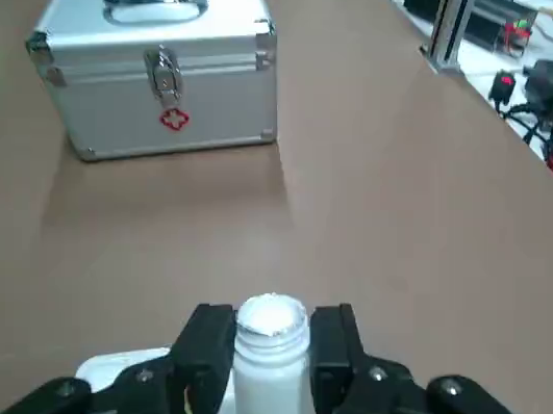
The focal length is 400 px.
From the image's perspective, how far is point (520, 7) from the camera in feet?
2.430

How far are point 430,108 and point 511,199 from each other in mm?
197

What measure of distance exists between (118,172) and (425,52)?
56.3 cm

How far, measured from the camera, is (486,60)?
719 mm

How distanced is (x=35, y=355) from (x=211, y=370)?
30.8 centimetres

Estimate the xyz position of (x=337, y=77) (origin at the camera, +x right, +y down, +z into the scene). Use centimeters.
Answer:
(10.2, -21.4, 65.6)

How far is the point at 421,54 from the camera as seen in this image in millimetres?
711

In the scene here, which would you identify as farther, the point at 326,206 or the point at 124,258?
the point at 326,206

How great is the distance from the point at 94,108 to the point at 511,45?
726 mm

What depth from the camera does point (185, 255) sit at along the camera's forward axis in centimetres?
41.6

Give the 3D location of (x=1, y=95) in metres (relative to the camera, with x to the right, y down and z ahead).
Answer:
(-0.410, -0.168, 0.618)

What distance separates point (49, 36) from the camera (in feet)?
1.320

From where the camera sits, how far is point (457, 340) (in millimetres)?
349

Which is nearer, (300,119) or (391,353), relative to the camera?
(391,353)

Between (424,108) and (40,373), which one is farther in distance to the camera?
(424,108)

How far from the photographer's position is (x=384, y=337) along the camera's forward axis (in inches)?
13.87

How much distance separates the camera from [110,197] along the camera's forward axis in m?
0.472

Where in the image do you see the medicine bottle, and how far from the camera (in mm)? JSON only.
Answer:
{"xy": [272, 385], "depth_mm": 131}
